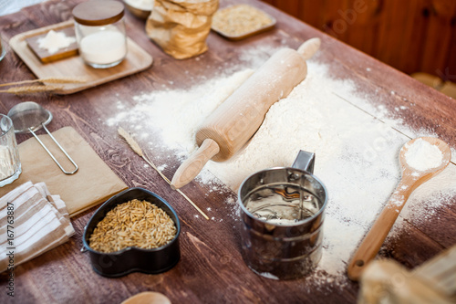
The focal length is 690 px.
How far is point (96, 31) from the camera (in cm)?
130.1
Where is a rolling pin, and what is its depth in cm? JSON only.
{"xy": [245, 110], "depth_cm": 106.7}
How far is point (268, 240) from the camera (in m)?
0.858
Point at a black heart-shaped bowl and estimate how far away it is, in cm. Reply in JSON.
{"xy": [133, 254], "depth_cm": 88.9}
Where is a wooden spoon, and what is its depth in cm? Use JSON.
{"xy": [395, 204], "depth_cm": 96.6}
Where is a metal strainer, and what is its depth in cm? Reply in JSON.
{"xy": [34, 123], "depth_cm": 114.6}
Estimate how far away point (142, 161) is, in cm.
108.6
